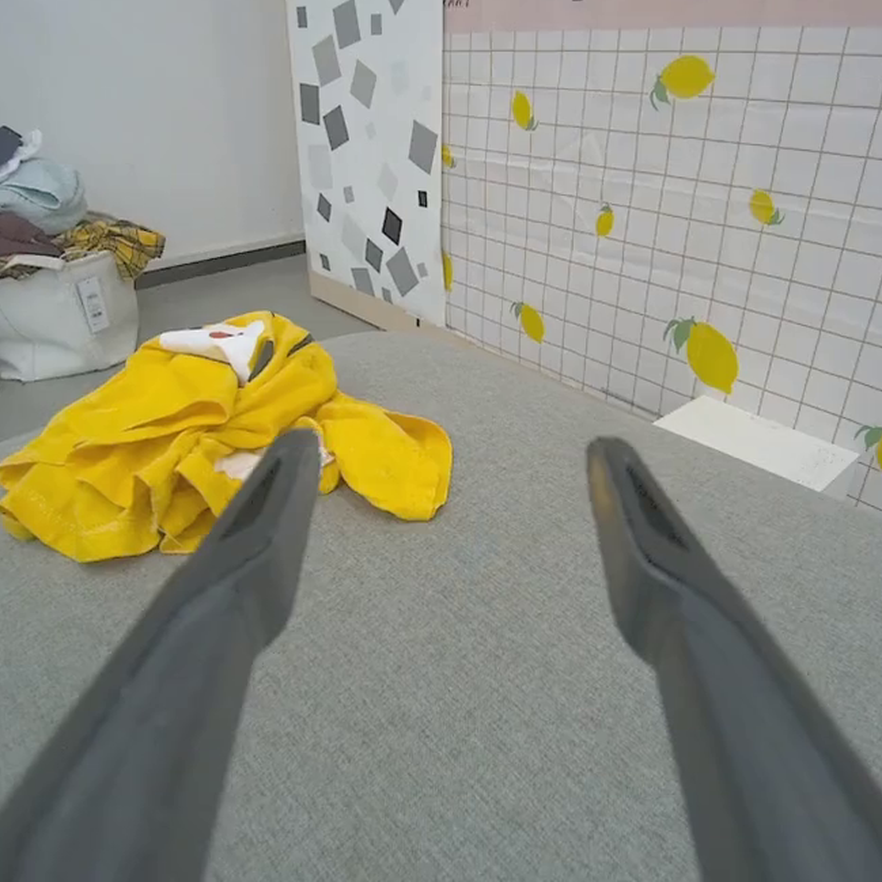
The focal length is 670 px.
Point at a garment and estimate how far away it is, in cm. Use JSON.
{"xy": [170, 447], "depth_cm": 33.5}
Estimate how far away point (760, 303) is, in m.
0.849
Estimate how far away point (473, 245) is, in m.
1.216
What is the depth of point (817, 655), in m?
0.268
